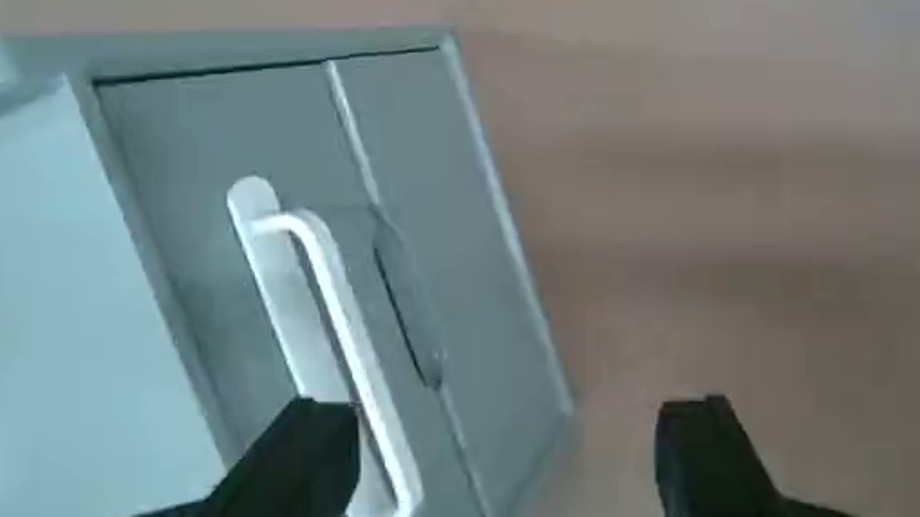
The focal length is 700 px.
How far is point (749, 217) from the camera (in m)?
0.517
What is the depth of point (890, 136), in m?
0.475
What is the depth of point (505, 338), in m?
0.525
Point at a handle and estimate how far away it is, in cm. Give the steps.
Pixel: (268, 228)
Opposite edges: (295, 379), (372, 349)
Size in the image = √((372 - 295)² + (379 - 349)²) = 83 px
Physical size ≈ 3.9 cm
Depth = focal length · physical size / size in the image = 700 · 3.9 / 83 = 32.9 cm
